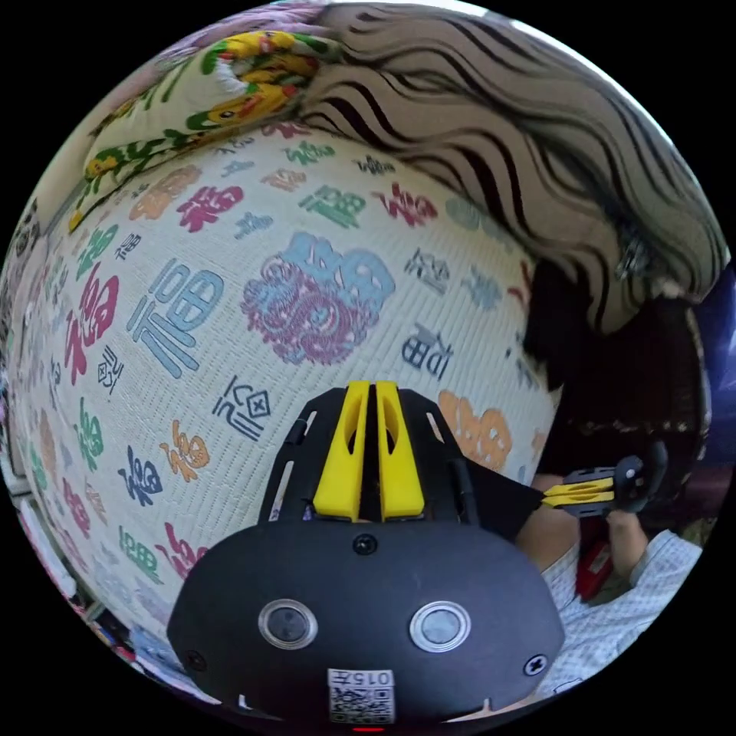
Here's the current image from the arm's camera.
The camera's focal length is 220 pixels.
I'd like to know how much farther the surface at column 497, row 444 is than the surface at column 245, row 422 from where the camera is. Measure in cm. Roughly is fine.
The surface at column 497, row 444 is more remote from the camera than the surface at column 245, row 422 by 8 centimetres.
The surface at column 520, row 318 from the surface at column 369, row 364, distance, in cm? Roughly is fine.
The Euclidean distance from the surface at column 520, row 318 to the surface at column 369, row 364 measures 31 centimetres.
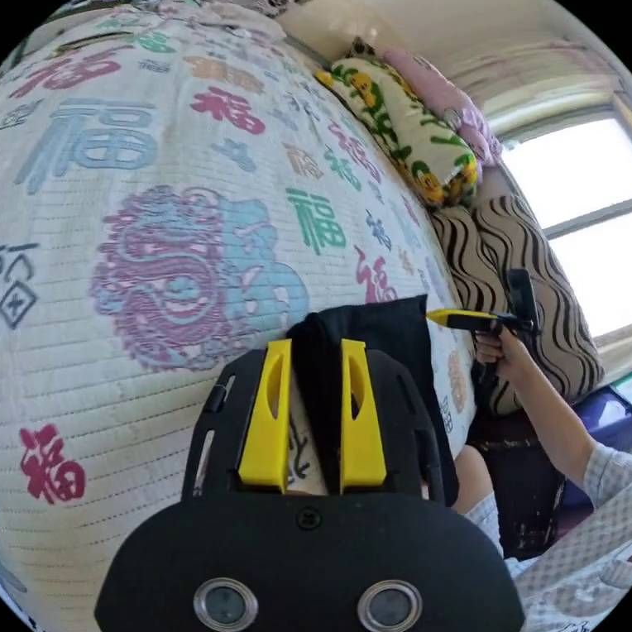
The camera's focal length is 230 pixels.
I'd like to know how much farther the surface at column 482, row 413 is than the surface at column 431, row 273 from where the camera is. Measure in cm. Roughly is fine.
The surface at column 482, row 413 is more remote from the camera than the surface at column 431, row 273 by 22 centimetres.
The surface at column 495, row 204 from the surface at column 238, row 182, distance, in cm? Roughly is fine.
The Euclidean distance from the surface at column 495, row 204 to the surface at column 238, row 182 measures 128 centimetres.
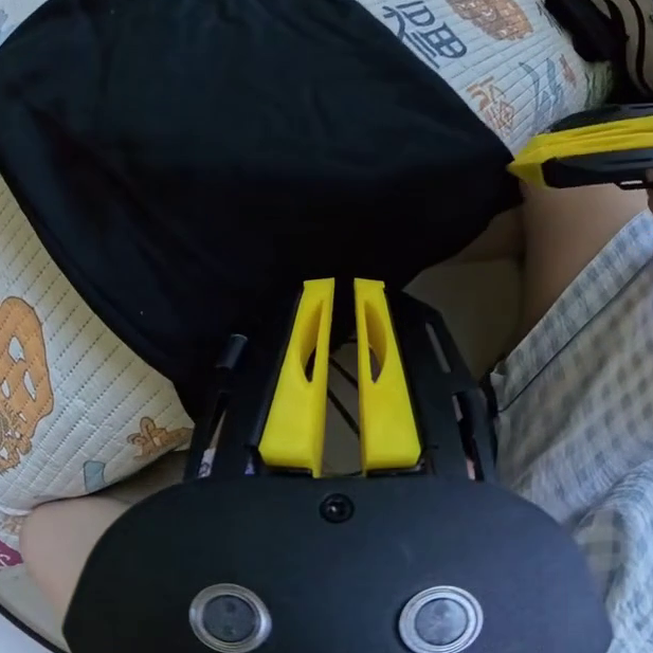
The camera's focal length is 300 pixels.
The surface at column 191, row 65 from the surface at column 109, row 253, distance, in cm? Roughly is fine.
The Euclidean distance from the surface at column 191, row 65 to the surface at column 109, row 253 measures 13 centimetres.
